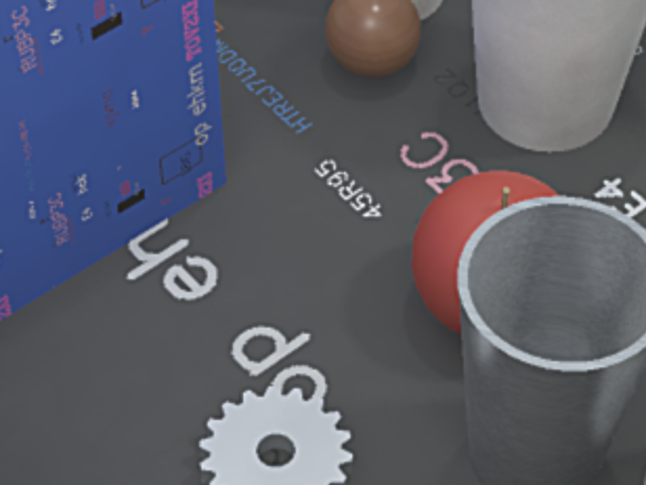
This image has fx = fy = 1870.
The distance from pixel (462, 261) to the cup seen at (563, 13) is 0.135 m.
The cup seen at (563, 13) appears at a camera distance of 0.692 m.
In this image, pixel (424, 11) is behind pixel (187, 68) by roughly 0.119 m.
Ranking pixel (462, 261) and pixel (504, 45) by depth, the farther comes out as pixel (504, 45).
